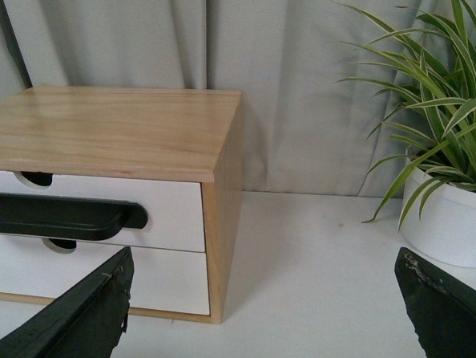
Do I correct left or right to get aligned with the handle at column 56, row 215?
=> left
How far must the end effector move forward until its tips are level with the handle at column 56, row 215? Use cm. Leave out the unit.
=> 15.6
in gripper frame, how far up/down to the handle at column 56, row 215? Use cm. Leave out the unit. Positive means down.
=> 9.8
